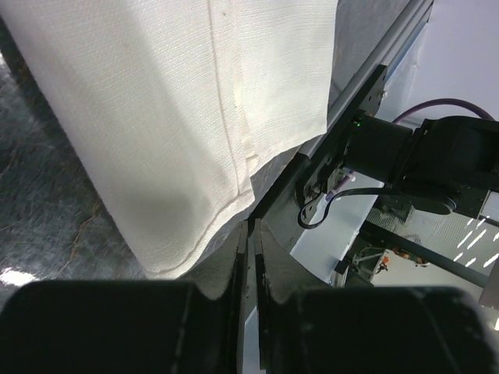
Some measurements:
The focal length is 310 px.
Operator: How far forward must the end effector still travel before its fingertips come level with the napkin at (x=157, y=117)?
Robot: 11 millimeters
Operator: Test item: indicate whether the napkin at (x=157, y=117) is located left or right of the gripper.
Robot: Left
